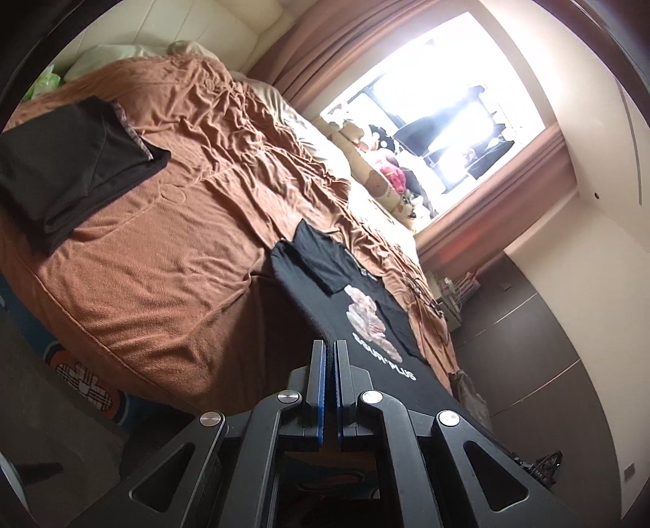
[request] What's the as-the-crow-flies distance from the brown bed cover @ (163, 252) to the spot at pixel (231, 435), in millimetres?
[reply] approx 310 millimetres
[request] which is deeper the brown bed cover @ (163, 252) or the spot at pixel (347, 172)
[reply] The spot at pixel (347, 172).
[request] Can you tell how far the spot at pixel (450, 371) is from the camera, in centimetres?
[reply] 90.0 centimetres from the camera.
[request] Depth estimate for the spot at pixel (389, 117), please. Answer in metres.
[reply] About 2.063 metres.
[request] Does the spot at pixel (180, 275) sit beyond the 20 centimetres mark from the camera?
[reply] Yes
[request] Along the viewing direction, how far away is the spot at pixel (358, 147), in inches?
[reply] 65.0 inches or so.
